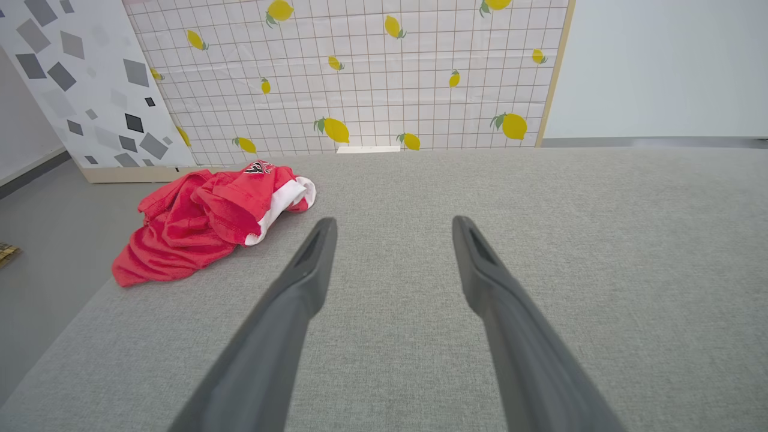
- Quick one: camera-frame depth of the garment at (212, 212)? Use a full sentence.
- The depth of the garment at (212, 212) is 11.5 in.
